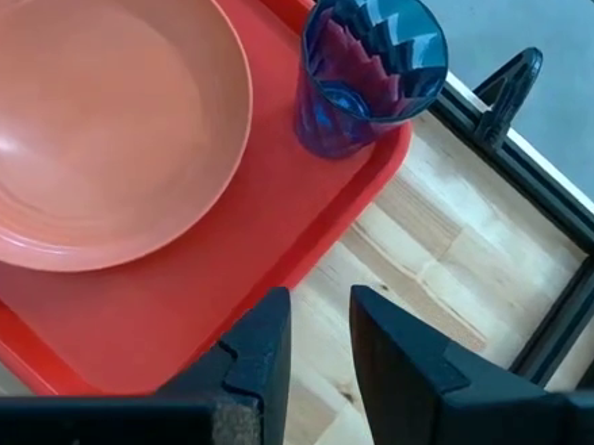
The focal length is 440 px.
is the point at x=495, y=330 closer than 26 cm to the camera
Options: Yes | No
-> No
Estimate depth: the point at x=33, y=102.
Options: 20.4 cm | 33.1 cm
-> 33.1 cm
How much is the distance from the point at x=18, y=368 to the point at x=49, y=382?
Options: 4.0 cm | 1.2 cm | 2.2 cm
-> 2.2 cm
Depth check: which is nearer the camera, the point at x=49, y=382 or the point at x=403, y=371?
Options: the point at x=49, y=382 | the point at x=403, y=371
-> the point at x=403, y=371
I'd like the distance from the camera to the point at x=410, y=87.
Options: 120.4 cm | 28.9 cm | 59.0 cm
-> 28.9 cm
